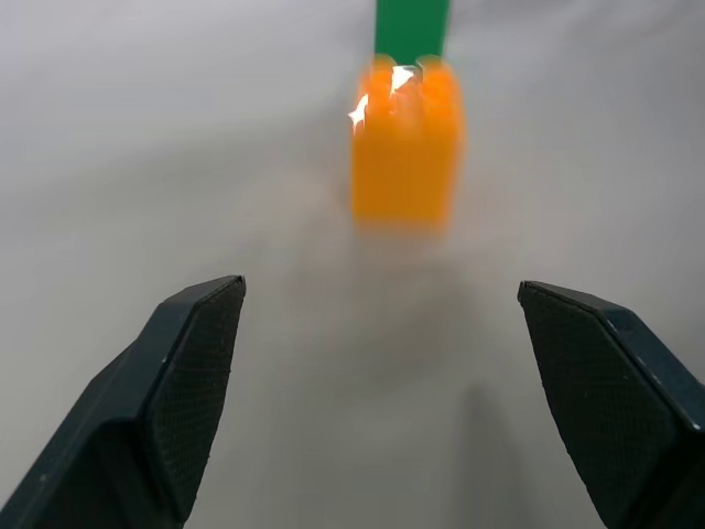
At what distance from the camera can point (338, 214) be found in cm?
15.3

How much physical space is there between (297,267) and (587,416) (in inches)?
3.60

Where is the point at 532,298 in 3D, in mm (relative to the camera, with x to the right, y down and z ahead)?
(39, 7, 93)

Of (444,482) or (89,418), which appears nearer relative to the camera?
(89,418)

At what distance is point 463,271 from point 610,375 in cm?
6.6

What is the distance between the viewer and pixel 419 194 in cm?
14.1

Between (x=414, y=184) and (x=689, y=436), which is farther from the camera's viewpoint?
(x=414, y=184)

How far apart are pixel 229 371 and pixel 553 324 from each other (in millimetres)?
65

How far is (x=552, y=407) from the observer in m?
0.09

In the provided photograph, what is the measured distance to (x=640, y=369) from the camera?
6.4 cm

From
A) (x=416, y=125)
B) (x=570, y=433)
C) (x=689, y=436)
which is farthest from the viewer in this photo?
(x=416, y=125)

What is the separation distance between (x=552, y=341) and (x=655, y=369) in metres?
0.02

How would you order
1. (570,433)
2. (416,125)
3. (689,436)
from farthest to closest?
(416,125), (570,433), (689,436)

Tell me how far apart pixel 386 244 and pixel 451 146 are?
0.125ft

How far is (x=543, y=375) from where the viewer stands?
0.09m

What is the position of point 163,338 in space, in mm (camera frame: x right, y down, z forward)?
(-29, 11, 67)

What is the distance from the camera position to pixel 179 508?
0.07m

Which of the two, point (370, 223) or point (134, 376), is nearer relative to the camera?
point (134, 376)

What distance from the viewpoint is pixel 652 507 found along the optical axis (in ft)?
0.20

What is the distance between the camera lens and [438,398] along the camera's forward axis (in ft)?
0.34

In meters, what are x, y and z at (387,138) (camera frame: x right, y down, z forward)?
(0.010, -0.038, 0.129)

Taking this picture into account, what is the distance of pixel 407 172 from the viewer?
136 millimetres

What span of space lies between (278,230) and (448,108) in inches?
2.68
